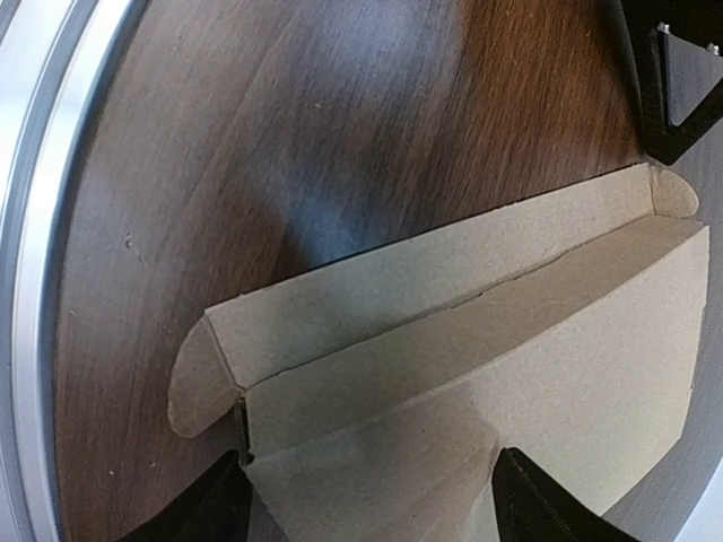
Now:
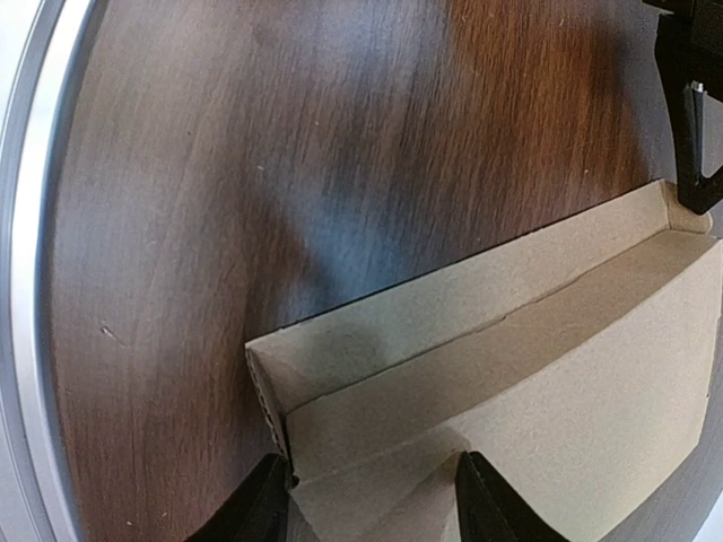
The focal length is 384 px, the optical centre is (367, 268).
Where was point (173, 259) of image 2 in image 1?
[215, 182]
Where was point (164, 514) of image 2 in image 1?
[153, 464]
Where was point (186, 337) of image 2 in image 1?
[215, 264]
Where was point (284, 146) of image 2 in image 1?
[340, 93]
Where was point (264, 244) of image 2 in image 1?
[309, 181]
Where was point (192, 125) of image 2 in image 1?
[255, 60]
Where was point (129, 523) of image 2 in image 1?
[111, 472]
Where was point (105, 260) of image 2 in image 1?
[143, 175]
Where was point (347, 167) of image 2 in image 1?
[394, 123]
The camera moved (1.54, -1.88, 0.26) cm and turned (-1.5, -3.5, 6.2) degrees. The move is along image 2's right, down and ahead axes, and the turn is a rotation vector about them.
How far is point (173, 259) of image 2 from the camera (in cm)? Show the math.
In image 1: (215, 182)
Lens distortion: too large to triangulate
Depth by eye ≈ 9.5 cm
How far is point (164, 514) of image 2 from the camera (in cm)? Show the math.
In image 1: (153, 464)
Lens distortion: too large to triangulate
Depth by eye ≈ 10.3 cm
